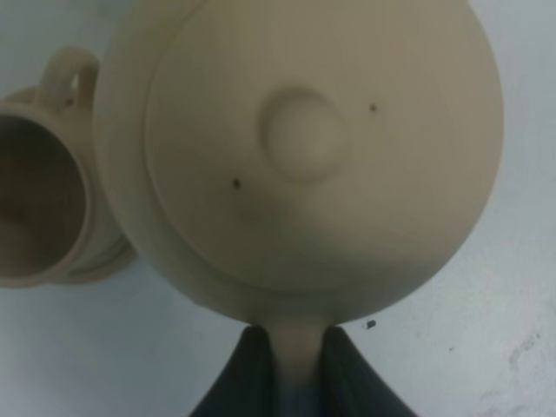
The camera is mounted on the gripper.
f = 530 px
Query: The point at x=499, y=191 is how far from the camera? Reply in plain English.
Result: That's 7.3 inches.
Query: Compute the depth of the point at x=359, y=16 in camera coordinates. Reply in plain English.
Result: The camera is 3.9 inches from the point at x=359, y=16.
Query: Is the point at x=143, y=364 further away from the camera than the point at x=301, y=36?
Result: Yes
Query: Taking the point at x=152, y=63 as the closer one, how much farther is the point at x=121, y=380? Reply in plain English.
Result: The gap is 4.3 inches.
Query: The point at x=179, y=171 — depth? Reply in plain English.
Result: 4.1 inches from the camera.
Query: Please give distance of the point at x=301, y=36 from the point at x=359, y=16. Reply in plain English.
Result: About 0.5 inches apart.
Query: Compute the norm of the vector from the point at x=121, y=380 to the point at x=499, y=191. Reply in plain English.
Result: About 6.3 inches.
